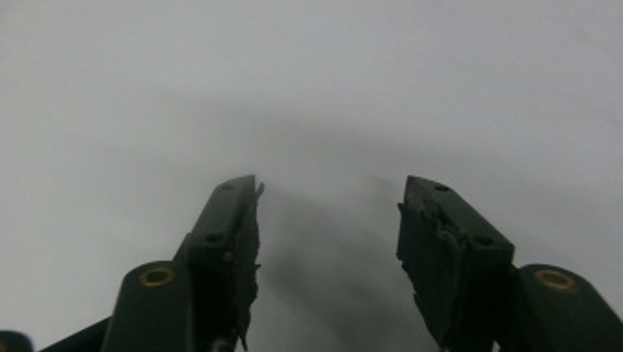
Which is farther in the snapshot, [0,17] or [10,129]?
[0,17]

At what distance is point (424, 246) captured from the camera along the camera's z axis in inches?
3.45

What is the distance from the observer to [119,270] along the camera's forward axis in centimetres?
11.9

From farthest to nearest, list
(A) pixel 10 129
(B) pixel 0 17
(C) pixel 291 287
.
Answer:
(B) pixel 0 17, (A) pixel 10 129, (C) pixel 291 287

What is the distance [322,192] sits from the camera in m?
0.128

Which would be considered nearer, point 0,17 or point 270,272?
point 270,272

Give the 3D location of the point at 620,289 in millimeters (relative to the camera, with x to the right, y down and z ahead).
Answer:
(85, 32, 115)

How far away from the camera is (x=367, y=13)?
162mm

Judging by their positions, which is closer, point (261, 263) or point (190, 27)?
point (261, 263)

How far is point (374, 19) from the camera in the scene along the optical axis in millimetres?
161

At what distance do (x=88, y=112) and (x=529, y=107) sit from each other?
0.506ft

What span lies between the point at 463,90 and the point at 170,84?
0.345 feet

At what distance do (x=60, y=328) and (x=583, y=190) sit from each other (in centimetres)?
15.5

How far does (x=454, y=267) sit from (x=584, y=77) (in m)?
0.113

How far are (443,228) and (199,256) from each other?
0.154 feet

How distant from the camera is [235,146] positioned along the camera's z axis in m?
0.135

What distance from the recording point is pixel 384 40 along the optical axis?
15.6cm

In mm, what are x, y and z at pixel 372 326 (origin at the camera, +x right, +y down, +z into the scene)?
(17, 42, 112)

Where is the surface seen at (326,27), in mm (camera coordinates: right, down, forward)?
(6, -58, 159)

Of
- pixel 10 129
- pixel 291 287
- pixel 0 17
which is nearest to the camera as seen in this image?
pixel 291 287

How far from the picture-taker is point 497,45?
0.154 metres

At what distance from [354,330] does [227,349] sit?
4.7 cm

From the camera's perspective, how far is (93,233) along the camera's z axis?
124 mm
